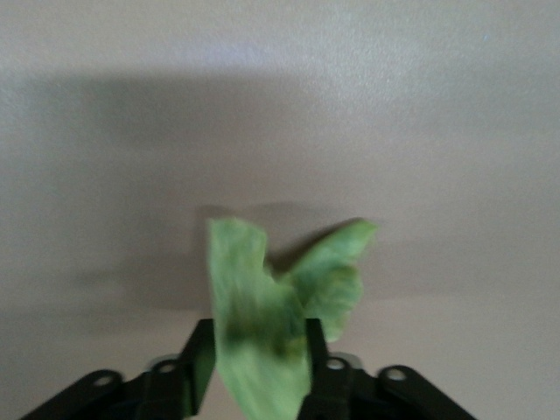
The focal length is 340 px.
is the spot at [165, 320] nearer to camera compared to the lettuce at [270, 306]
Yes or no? no
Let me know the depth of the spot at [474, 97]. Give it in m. 0.164
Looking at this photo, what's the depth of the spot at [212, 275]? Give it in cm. 16.0
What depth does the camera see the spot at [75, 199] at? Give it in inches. 6.6
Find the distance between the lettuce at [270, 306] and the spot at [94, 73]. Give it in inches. 5.2
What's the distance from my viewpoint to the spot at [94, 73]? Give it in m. 0.150
